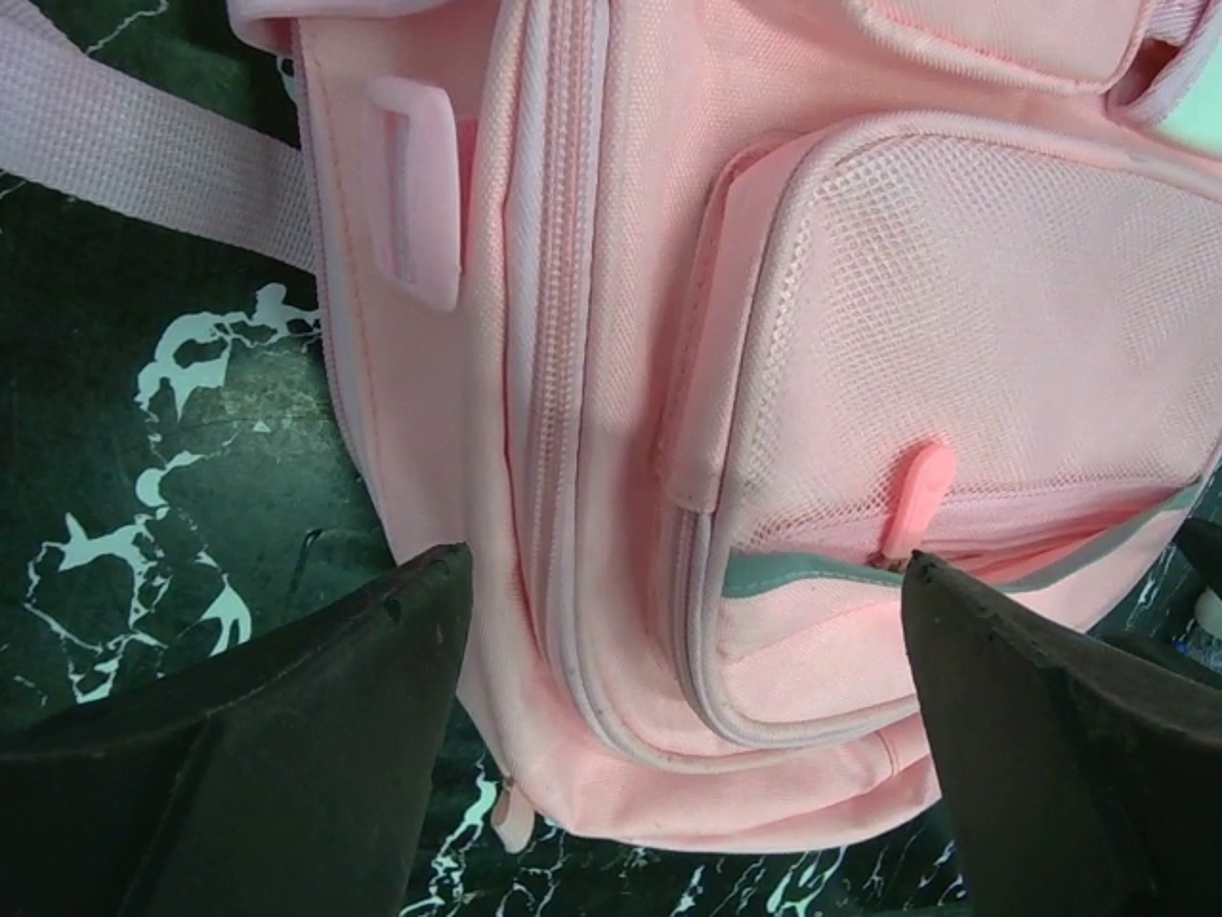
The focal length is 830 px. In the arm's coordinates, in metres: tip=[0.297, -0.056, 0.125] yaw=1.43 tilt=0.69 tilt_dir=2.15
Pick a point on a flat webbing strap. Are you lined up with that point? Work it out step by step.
Flat webbing strap: pixel (94, 144)
Where the gripper would land, going straight down: (640, 527)
Gap right in the picture ≈ -0.074 m
Gap up in the picture ≈ 0.067 m
Picture right, in the arm's axes = (cos(yaw), sin(yaw)) = (cos(1.43), sin(1.43)) = (0.140, 0.990)
Picture up, in the arm's axes = (-sin(yaw), cos(yaw)) = (-0.990, 0.140)
Move = gap right × picture right + gap up × picture up = -0.074 × (0.140, 0.990) + 0.067 × (-0.990, 0.140) = (-0.077, -0.064) m
Goal = tip + move = (0.297, -0.056) + (-0.077, -0.064) = (0.220, -0.120) m
Distance to move = √((-0.077)² + (-0.064)²) = 0.100 m
Lined up (within 0.02 m)? 0.100 ≥ 0.02, so no
